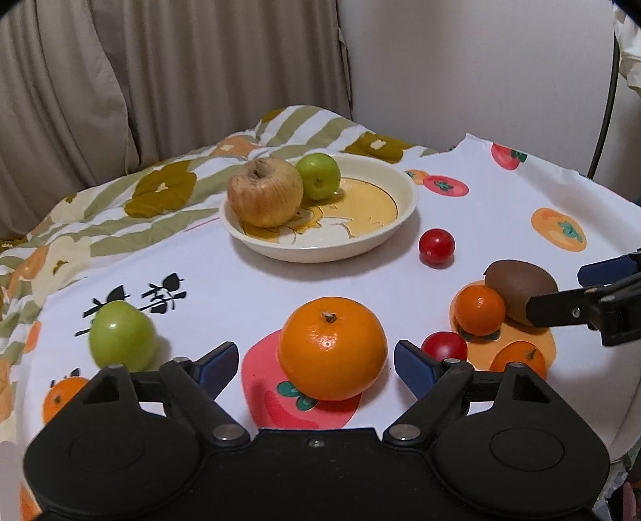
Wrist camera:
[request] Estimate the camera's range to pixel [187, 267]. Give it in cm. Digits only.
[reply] 27.7
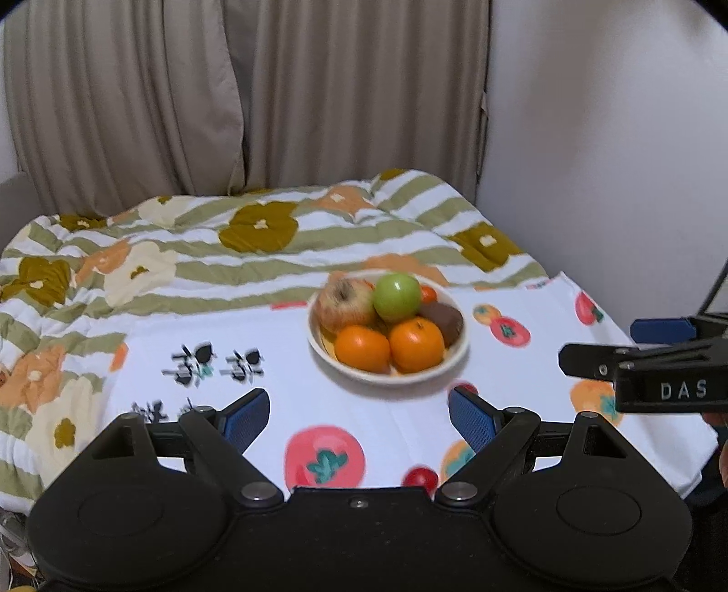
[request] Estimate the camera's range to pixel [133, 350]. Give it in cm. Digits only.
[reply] 39.1
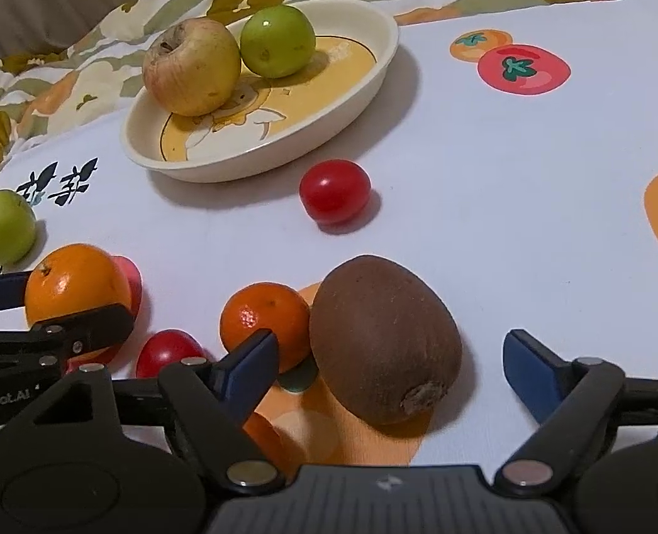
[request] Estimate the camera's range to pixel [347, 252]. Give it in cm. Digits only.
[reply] 21.8
